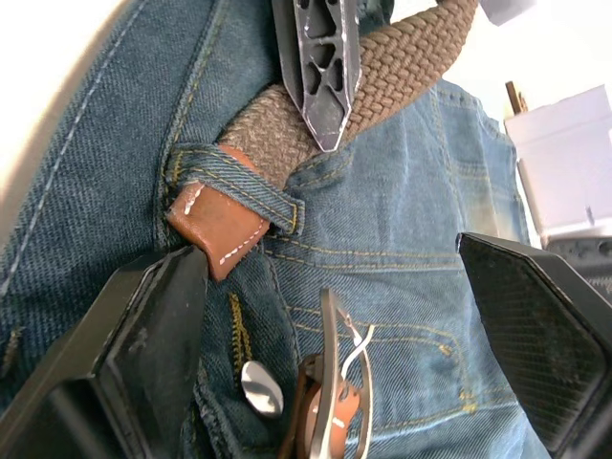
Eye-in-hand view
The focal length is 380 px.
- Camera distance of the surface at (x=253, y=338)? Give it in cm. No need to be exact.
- ~11 cm
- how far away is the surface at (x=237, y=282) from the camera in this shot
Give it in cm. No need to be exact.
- ~11 cm
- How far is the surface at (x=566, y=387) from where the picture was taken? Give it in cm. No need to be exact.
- ~6 cm
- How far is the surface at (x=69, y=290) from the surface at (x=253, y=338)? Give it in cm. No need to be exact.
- ~5 cm
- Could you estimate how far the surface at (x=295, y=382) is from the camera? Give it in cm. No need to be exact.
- ~11 cm
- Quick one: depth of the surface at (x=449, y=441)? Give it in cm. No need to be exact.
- ~17 cm
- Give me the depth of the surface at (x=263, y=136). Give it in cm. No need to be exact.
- ~12 cm
